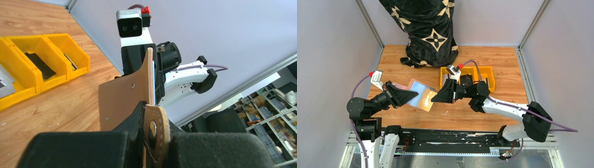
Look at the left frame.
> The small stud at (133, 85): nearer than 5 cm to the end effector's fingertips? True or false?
true
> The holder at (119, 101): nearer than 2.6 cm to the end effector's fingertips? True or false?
false
